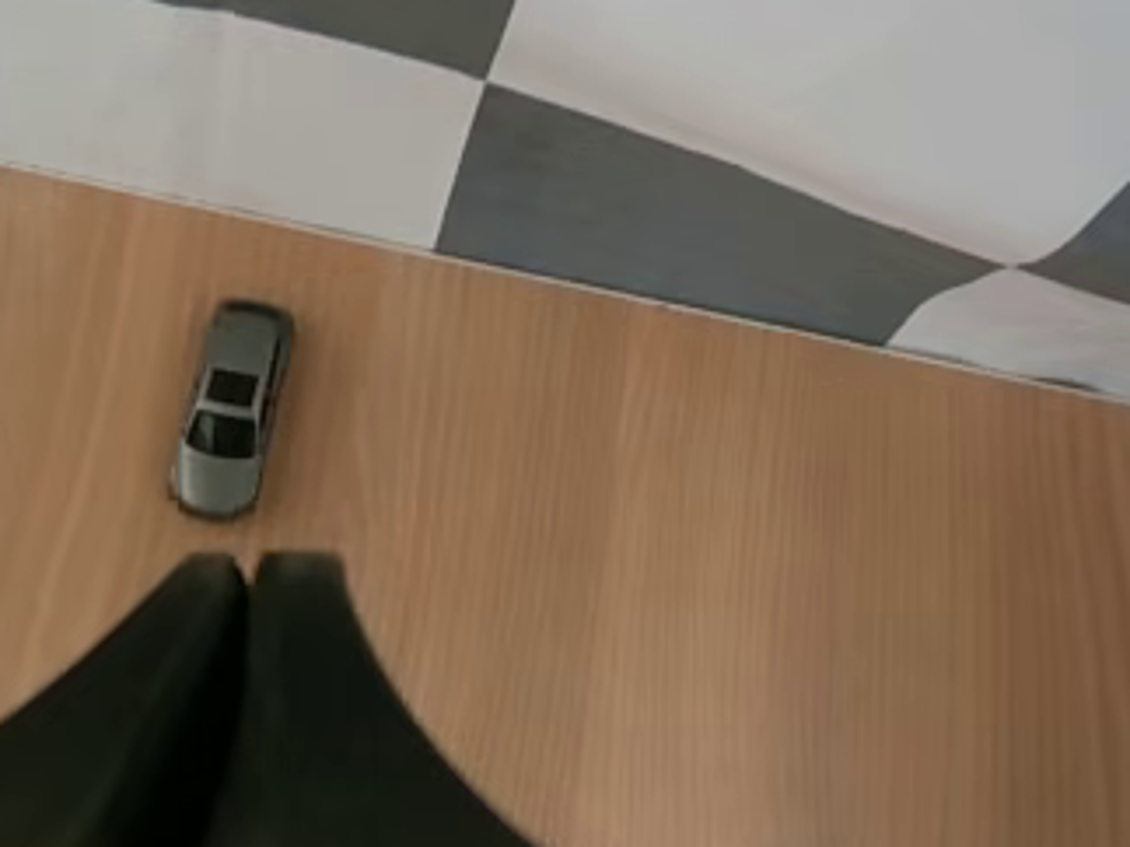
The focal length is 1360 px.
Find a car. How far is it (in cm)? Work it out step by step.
Position in the image: (250, 334)
Endpoints: (207, 515), (258, 307)
Span in pixels = √((258 − 207)² + (515 − 307)²) = 214 px
Physical span ≈ 6.3 cm
Depth = focal length × physical span ÷ span in pixels = 1360 × 6.3 ÷ 214 = 40.0 cm
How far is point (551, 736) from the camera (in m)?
0.397
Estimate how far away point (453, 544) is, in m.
0.412
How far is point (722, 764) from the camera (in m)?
0.400
